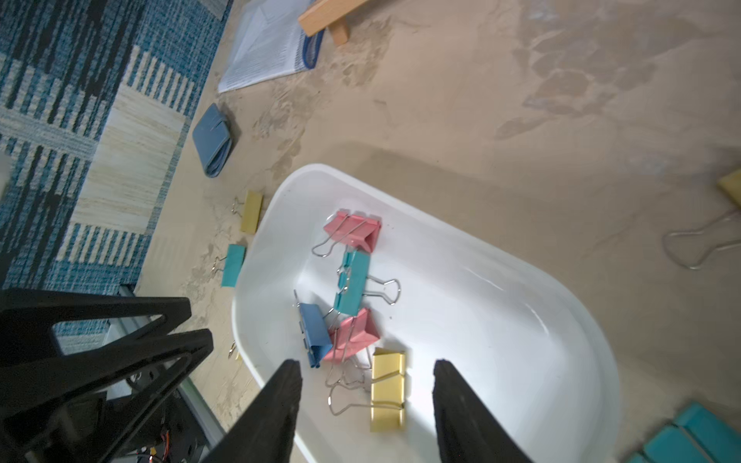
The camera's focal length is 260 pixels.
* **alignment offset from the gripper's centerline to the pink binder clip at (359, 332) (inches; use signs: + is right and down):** (-0.3, 3.2)
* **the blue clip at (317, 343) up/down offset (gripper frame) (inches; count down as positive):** 3.7
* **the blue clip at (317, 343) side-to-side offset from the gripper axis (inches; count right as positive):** -1.7
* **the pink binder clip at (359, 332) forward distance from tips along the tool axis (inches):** 3.8
